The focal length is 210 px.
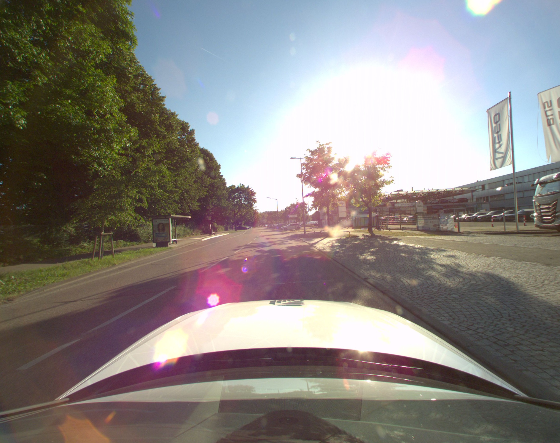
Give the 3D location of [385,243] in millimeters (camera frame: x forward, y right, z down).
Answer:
(11746, 5685, 1310)

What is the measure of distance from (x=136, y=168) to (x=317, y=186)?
1400 centimetres

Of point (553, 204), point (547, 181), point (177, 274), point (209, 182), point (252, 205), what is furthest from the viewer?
point (252, 205)

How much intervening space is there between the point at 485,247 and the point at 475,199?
224 ft

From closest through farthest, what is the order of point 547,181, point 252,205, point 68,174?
point 547,181
point 68,174
point 252,205

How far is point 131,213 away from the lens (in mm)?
9326

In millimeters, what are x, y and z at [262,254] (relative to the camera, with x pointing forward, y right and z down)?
(10284, -1072, 1652)

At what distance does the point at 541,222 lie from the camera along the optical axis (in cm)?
1211

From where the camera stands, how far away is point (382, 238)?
14837mm

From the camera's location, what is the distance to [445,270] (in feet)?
18.2

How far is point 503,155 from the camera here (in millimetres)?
14183

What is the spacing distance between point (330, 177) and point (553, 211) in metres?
13.0

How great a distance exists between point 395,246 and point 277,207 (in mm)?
47470

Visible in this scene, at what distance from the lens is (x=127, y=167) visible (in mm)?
9952

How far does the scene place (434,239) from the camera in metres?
12.2

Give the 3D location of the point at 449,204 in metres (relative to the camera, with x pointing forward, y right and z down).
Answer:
(58.10, 45.82, -4.19)

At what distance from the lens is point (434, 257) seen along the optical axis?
7.24 m

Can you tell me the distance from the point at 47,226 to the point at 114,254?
500 cm

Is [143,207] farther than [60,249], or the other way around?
[60,249]

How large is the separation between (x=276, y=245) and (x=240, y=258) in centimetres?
578

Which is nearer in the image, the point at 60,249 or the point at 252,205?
the point at 60,249

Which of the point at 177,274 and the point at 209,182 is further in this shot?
the point at 209,182

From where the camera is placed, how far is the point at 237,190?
56248 millimetres
